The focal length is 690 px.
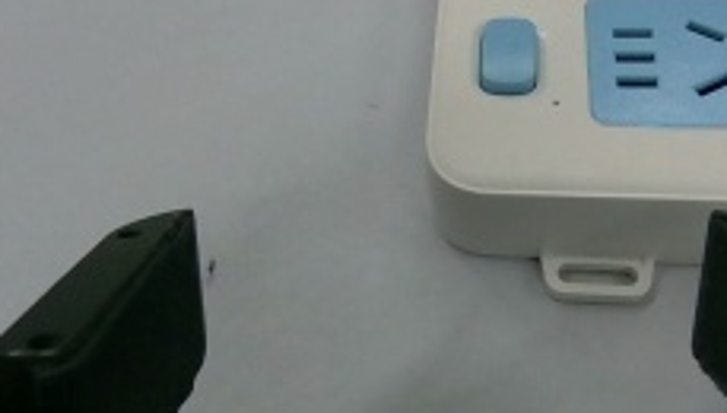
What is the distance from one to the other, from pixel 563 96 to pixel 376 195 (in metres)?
0.049

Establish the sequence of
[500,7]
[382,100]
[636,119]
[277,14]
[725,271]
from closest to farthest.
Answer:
1. [725,271]
2. [636,119]
3. [500,7]
4. [382,100]
5. [277,14]

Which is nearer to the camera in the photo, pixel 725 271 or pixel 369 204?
pixel 725 271

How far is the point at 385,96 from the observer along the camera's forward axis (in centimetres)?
17.7

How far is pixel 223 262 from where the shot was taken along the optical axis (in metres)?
0.160

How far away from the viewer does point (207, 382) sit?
0.146 m

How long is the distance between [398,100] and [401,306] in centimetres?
5.6

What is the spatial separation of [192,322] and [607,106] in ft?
0.293

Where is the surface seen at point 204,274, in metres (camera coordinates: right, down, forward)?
(-0.036, 0.016, 0.159)

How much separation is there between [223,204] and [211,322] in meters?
0.030

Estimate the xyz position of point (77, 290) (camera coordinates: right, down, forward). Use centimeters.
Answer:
(-3.1, 0.9, 7.7)

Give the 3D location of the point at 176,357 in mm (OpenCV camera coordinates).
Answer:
(-24, 19, 89)

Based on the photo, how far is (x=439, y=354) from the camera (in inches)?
5.57

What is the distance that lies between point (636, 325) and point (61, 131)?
151 millimetres

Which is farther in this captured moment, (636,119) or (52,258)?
(52,258)

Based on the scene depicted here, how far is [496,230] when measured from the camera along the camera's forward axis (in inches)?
5.48

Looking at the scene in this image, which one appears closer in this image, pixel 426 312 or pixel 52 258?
pixel 426 312

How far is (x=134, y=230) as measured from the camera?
0.304 feet

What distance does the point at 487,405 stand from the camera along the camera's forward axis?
135 millimetres

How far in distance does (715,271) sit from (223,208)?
0.112m

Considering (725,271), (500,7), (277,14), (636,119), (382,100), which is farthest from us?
(277,14)

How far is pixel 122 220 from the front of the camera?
17.0 cm

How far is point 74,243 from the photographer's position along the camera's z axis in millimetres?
168
